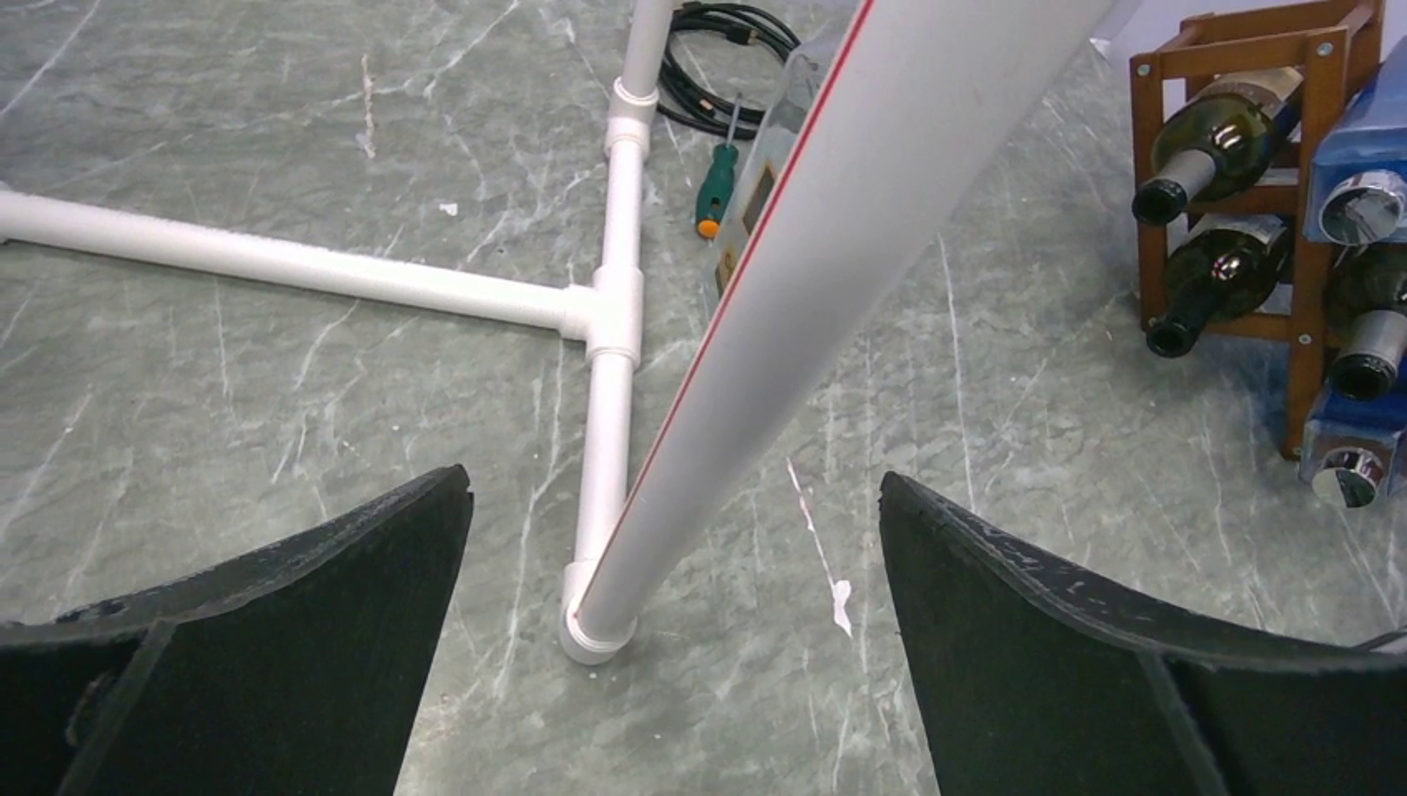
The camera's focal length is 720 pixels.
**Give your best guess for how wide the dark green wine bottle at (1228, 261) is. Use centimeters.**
Just about 7.1 centimeters.

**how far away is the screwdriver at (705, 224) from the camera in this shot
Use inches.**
The camera is 20.5 inches from the screwdriver at (705, 224).

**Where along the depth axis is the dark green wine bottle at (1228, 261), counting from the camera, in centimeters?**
Somewhere near 53.6 centimeters.

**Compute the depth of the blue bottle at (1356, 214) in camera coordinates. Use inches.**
16.9 inches from the camera.

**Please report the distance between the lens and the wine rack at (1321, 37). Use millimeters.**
Close to 451 millimeters.

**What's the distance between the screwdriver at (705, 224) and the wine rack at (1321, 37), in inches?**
They're about 16.2 inches apart.

